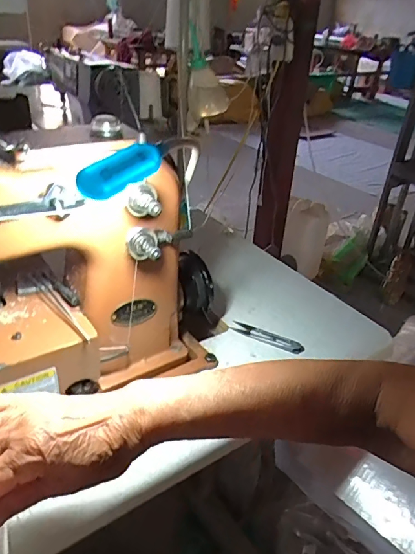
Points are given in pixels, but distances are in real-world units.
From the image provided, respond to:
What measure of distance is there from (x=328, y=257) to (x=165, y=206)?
1.685 meters

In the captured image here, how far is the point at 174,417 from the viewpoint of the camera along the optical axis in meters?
0.328

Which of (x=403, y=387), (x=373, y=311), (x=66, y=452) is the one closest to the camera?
(x=66, y=452)

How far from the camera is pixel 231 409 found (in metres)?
0.336

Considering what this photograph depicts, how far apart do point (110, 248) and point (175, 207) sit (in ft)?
0.263

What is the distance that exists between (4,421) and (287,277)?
0.507 m

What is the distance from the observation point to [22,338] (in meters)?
0.427

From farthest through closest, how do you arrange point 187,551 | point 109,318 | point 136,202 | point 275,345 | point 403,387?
1. point 187,551
2. point 275,345
3. point 109,318
4. point 136,202
5. point 403,387

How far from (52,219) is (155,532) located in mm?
896

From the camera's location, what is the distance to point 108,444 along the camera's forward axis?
1.009 ft

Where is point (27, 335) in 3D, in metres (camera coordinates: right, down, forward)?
(-0.181, 0.059, 0.433)

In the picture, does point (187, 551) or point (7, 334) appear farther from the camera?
point (187, 551)

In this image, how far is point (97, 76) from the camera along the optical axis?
4.586 ft

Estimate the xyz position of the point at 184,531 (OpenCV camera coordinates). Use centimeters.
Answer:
(-5.4, 59.6, 101.1)

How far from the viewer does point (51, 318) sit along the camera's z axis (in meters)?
0.460

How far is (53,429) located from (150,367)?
0.227m

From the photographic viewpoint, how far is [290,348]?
1.888 feet

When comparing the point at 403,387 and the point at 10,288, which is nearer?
the point at 403,387

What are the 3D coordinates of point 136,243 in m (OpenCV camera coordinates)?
(-0.070, -0.034, 0.425)

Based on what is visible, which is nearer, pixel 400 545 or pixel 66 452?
pixel 66 452

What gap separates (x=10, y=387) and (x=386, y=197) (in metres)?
1.812

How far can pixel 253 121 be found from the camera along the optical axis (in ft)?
6.114

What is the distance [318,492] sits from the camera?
659 millimetres
